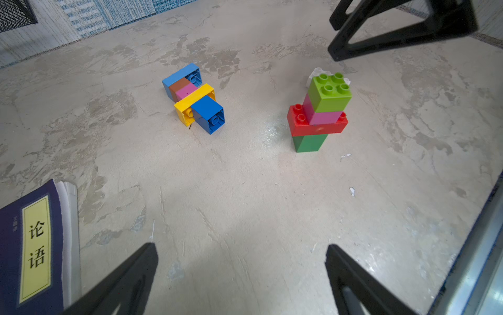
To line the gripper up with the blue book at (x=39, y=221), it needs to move 0.22 m to the left.
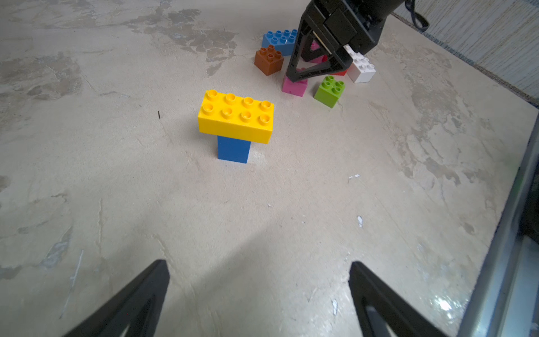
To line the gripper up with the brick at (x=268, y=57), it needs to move 0.01 m to the right.
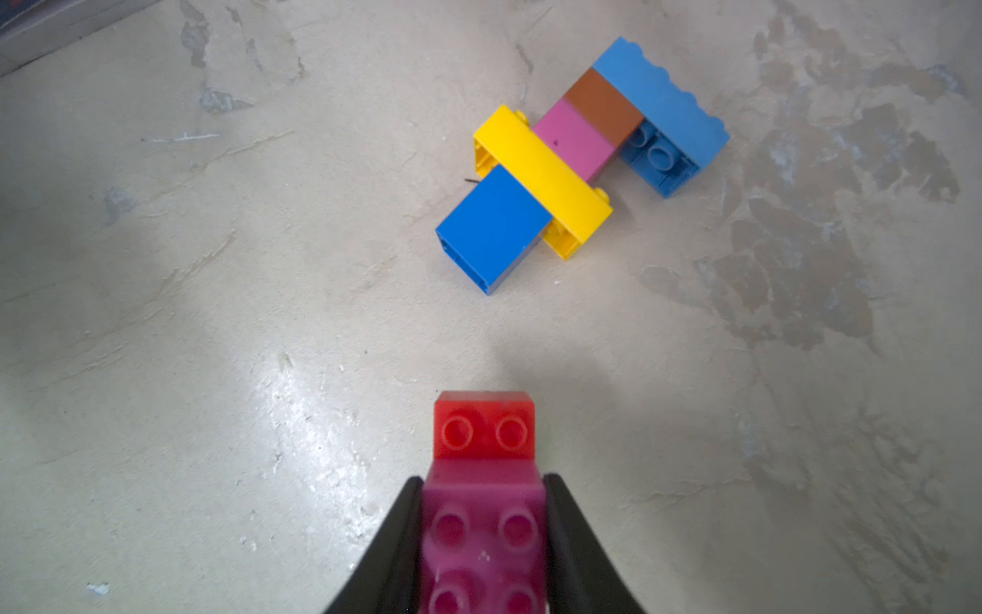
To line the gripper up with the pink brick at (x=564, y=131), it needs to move 0.03 m to the right.
